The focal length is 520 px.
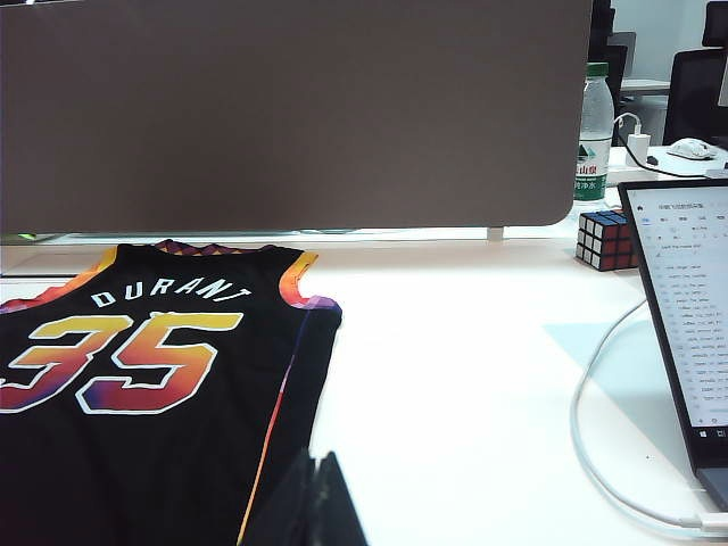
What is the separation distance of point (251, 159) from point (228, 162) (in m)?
0.035

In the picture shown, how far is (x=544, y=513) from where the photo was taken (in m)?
0.305

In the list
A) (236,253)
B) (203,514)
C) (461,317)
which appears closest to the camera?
(203,514)

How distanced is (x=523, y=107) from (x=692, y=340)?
15.77 inches

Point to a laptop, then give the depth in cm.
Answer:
[688, 330], 34.9 cm

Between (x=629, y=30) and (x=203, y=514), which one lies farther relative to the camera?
(x=629, y=30)

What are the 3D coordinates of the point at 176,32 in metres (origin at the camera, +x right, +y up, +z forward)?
(-0.245, 0.302, 0.657)

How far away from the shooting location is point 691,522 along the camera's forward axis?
0.288 m

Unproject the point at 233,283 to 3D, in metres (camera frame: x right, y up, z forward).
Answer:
(-0.169, -0.015, 0.640)

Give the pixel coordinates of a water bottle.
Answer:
(594,130)

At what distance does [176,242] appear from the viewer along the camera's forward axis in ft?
2.550

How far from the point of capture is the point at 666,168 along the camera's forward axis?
1.014m

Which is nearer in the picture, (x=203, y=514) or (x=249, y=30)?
(x=203, y=514)

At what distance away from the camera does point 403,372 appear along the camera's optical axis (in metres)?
0.447

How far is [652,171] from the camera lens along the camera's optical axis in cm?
95.6

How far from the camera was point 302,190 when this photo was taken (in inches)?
28.91

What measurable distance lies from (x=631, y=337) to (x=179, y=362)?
1.373 ft

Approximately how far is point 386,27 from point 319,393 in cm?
45.0

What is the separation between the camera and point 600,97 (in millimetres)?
731
